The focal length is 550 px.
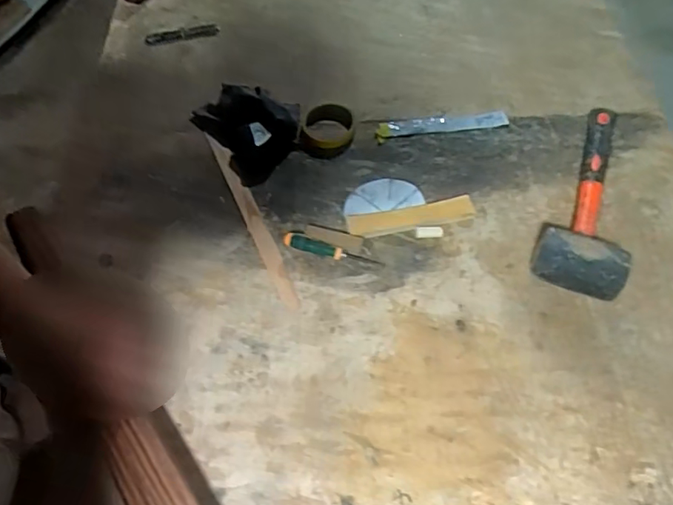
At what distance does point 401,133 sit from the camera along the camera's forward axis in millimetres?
903

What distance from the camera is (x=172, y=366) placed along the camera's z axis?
2.175ft

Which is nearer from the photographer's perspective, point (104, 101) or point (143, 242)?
point (143, 242)

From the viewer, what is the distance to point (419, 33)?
1.05 m

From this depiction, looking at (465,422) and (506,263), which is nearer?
(465,422)

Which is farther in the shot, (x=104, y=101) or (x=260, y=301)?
(x=104, y=101)

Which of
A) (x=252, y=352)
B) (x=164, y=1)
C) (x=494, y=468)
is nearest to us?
(x=494, y=468)

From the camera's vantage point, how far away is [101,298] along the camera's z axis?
709 mm

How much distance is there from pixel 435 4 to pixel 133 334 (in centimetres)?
87.0

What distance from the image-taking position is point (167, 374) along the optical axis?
65.7 cm

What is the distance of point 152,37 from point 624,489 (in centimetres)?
106.1

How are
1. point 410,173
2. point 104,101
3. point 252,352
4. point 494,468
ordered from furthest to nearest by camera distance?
point 104,101, point 410,173, point 252,352, point 494,468

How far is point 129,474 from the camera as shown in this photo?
1.848 feet

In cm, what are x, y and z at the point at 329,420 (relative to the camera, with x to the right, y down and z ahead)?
(-0.8, 19.5, 63.5)

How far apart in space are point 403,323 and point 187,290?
0.952 feet

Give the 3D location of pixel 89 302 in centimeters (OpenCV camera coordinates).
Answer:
(-31.7, 6.4, 70.3)

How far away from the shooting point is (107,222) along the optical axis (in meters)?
0.80

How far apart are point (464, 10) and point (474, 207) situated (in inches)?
20.78

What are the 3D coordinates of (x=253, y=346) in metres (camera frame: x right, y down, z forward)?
(-0.104, 0.118, 0.687)

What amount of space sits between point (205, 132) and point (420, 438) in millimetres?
582

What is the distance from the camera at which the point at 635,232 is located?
2.588 feet

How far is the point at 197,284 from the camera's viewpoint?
73.9 cm

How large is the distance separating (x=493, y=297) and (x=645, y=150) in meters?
0.39
